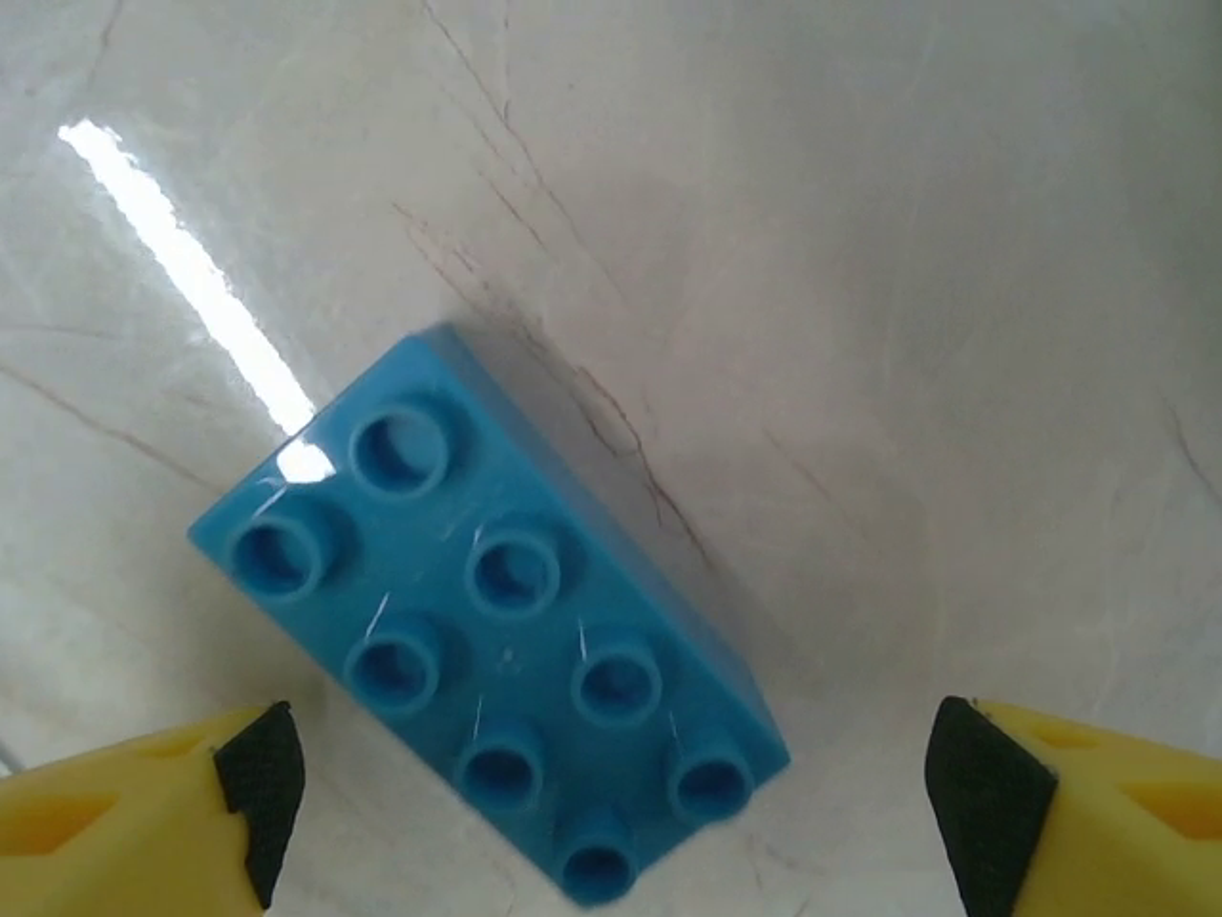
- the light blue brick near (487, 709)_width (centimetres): 4.1
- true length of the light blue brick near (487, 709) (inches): 2.4
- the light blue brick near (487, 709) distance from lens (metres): 0.080
